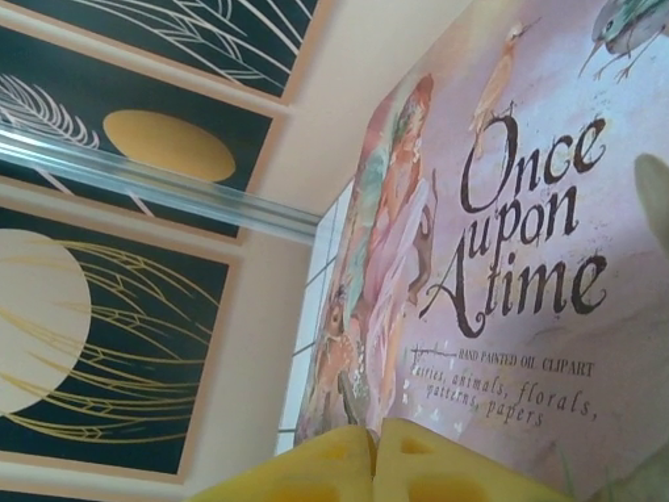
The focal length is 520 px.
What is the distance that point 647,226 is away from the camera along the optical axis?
0.077 m

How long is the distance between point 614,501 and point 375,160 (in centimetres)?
17.2

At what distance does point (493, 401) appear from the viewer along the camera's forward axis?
4.06 inches

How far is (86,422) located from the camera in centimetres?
69.2

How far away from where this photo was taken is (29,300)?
72.1 centimetres

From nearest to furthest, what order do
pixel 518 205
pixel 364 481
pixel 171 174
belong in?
pixel 364 481, pixel 518 205, pixel 171 174

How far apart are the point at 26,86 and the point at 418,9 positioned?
0.497 meters

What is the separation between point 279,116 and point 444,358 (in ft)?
1.764

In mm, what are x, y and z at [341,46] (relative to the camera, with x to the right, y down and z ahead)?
(7, -196, 502)

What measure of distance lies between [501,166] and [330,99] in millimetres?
477

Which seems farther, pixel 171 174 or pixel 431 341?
pixel 171 174

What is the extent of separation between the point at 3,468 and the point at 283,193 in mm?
509

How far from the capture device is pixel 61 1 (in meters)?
0.515

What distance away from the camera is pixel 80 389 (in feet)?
2.310

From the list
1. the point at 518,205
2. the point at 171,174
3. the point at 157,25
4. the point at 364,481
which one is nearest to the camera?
the point at 364,481

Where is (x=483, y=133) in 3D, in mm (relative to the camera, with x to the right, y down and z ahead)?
(40, -32, 138)

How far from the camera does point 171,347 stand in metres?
0.753

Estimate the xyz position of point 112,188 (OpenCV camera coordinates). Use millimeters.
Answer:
(-332, -93, 796)

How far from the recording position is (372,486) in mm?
67

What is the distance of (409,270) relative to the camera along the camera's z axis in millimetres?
161

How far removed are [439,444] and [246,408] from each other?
715 millimetres

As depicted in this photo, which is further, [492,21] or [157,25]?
[157,25]

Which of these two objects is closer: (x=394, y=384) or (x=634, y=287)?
(x=634, y=287)
